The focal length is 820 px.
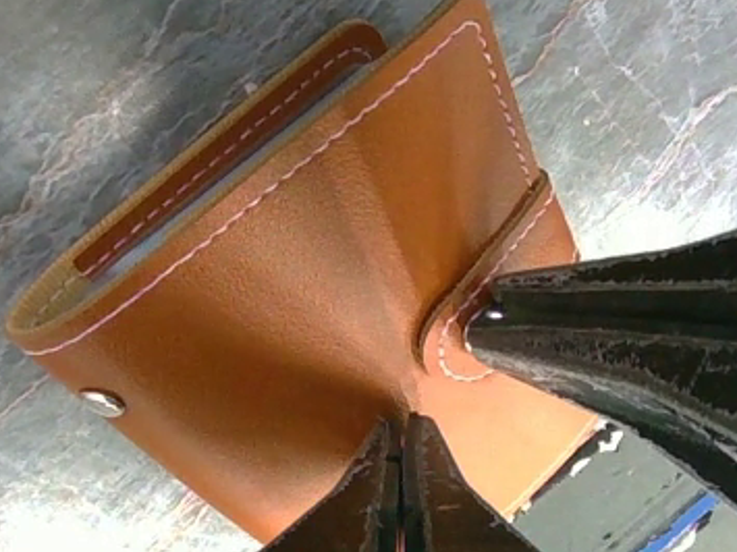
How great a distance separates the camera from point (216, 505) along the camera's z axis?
13.7 centimetres

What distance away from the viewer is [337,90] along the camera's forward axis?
0.125 metres

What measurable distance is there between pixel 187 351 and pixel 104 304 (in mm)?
15

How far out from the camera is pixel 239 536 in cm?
15.9

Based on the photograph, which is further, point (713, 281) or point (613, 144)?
point (613, 144)

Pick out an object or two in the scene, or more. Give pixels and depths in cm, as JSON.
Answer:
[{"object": "card holder", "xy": [285, 260], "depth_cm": 12.1}, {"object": "pale grey card", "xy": [623, 503], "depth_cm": 23.4}]

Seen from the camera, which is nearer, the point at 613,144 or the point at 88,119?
the point at 88,119

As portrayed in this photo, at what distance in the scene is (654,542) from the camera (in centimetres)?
25.1

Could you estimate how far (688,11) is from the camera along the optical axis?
0.170m

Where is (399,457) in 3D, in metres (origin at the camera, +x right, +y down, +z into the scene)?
(0.005, 0.028, 0.124)

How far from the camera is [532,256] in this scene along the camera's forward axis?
149 millimetres

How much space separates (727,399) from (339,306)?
2.38 inches

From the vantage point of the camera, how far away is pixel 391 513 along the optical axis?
100mm

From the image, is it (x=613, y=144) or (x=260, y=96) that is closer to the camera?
(x=260, y=96)

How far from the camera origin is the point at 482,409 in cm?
15.6

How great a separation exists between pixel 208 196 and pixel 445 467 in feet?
0.168

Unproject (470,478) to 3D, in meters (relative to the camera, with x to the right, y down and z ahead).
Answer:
(0.021, 0.041, 0.163)

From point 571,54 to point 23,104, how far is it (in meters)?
0.099
